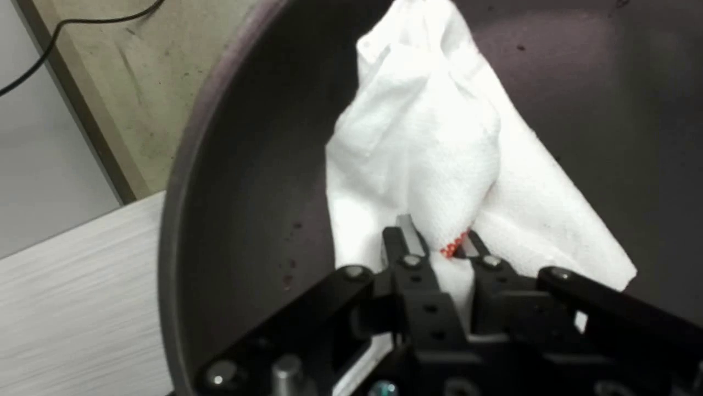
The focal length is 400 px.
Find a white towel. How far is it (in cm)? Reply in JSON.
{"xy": [438, 155], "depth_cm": 13.9}
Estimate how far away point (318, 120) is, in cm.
17.9
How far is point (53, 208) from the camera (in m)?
0.96
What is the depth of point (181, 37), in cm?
107.4
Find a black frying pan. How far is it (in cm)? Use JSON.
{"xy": [596, 59], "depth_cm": 16.8}
